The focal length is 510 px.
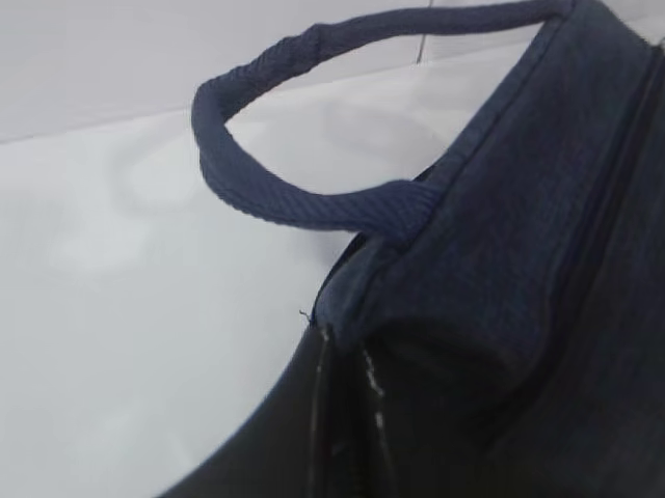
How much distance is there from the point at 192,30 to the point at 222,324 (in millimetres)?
239

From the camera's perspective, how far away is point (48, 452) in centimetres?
26.7

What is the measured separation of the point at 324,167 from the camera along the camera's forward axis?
1.342ft

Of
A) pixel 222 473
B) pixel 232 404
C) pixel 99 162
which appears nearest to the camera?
pixel 222 473

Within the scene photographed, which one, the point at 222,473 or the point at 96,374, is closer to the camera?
the point at 222,473

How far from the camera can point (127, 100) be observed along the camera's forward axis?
0.429 m

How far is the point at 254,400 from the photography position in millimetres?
289

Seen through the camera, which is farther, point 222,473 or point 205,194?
point 205,194

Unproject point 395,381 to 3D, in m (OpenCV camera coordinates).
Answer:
(0.012, 0.029, 0.098)

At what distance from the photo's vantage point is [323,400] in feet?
0.299

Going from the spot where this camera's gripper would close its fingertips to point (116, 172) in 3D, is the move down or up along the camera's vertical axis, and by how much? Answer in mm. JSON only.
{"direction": "up", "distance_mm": 77}

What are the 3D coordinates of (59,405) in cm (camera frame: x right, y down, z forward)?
(-14.9, 9.5, 28.2)

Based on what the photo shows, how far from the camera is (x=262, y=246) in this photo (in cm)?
35.5

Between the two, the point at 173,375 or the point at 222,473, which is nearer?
the point at 222,473

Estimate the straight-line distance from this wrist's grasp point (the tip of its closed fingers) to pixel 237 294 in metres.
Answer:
0.220

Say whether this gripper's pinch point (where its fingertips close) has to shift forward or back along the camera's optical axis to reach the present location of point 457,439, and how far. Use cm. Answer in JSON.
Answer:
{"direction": "back", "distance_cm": 4.0}

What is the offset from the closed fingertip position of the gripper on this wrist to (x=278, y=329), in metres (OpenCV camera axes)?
(-0.035, 0.029, 0.195)

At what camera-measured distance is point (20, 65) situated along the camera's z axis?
386mm

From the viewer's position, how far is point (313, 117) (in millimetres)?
447

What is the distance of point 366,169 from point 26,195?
25.1 cm

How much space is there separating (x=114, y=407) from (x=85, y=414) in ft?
0.049

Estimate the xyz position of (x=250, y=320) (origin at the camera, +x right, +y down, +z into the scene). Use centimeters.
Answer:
(-5.1, 5.5, 31.9)

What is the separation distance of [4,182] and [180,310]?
17.7cm

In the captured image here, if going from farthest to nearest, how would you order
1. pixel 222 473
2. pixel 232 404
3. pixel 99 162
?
pixel 99 162 → pixel 232 404 → pixel 222 473

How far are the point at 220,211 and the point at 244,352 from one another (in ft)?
0.372

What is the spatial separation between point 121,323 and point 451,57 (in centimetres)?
39.4

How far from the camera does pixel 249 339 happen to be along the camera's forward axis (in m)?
0.311
